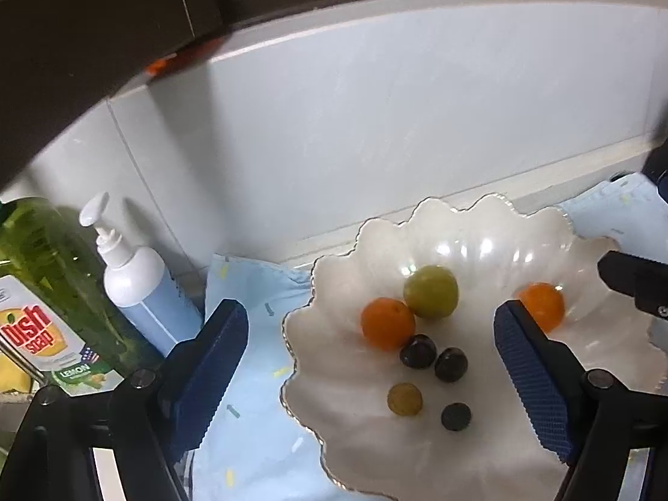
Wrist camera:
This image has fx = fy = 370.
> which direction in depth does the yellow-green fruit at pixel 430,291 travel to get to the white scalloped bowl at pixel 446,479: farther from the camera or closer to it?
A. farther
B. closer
B.
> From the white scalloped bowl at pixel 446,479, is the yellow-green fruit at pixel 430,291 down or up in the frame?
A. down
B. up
B.
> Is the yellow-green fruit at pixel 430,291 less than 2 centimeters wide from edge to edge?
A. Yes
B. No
B.
